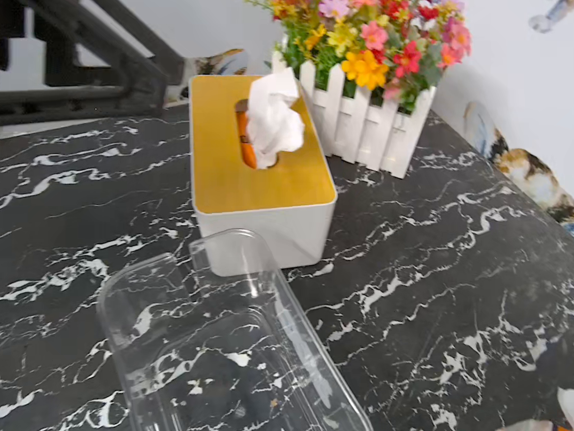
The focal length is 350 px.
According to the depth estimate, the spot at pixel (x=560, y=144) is 468 millimeters from the camera.
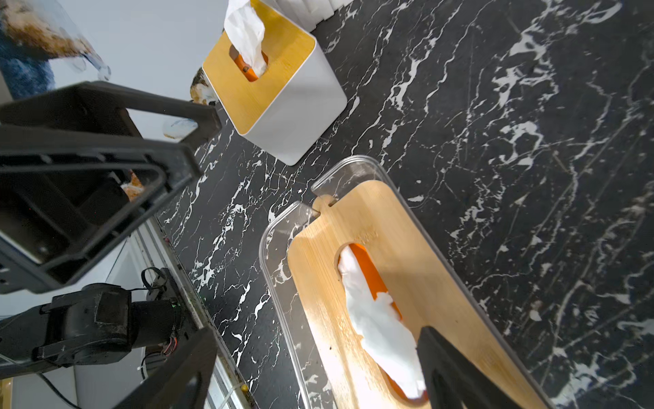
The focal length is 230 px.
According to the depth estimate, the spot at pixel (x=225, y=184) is 422 millimeters from the camera.
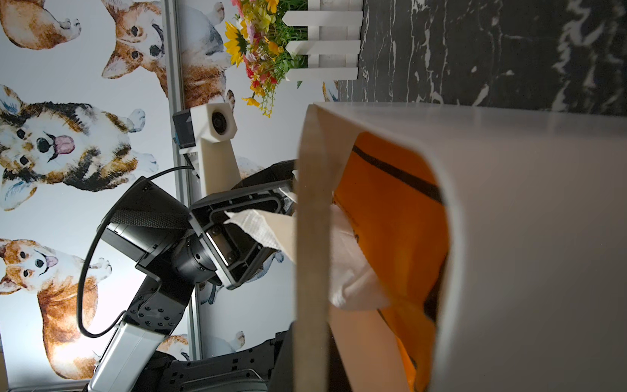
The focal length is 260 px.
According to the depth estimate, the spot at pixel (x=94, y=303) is 711 millimeters from the camera.
